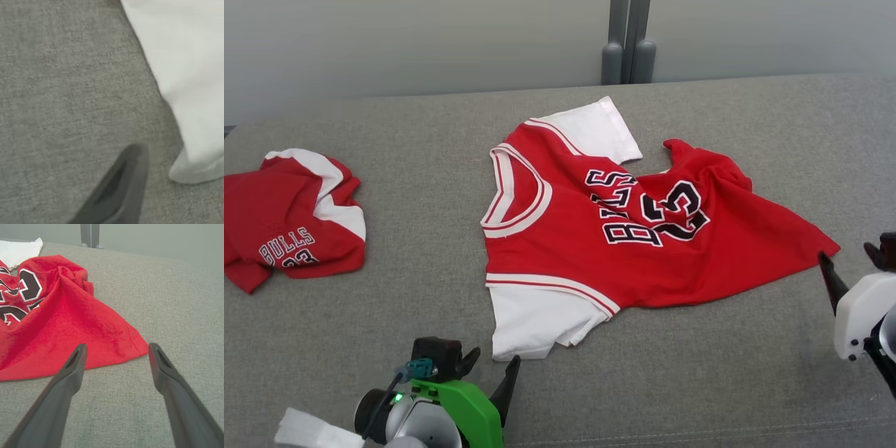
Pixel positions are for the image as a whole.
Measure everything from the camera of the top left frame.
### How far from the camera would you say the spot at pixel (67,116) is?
About 14.9 centimeters

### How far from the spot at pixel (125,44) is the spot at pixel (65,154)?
About 5.2 centimeters

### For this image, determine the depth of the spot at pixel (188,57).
About 15.2 centimeters

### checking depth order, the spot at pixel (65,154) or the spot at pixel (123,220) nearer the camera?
The spot at pixel (123,220)

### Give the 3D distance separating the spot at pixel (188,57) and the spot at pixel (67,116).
About 5.3 centimeters

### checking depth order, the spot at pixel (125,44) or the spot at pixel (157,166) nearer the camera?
The spot at pixel (157,166)

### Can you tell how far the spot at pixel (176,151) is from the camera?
About 14.2 centimeters

